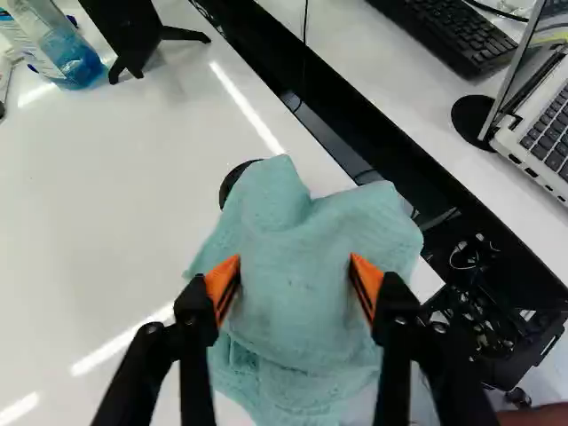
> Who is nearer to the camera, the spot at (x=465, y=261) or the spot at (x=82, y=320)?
spot at (x=82, y=320)
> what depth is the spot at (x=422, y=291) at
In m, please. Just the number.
0.203
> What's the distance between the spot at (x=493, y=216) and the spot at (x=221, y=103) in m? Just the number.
0.349
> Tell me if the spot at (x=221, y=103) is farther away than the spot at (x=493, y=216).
Yes.
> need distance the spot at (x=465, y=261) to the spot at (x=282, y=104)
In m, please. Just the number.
0.901
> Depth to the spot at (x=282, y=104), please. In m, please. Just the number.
0.279
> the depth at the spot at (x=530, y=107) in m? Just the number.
0.245
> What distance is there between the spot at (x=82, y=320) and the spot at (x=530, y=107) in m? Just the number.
0.543
